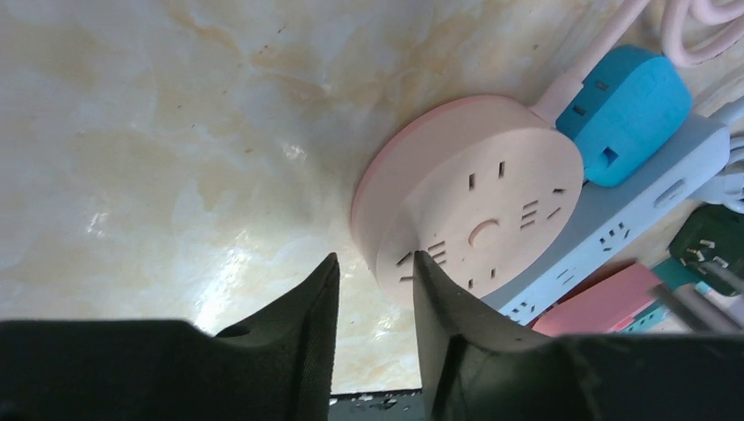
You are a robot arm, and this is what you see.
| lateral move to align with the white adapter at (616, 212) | Right: 0.127m |
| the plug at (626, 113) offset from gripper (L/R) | Right: 0.112m |
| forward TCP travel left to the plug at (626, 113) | 0.061m |
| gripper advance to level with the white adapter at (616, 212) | 0.047m |
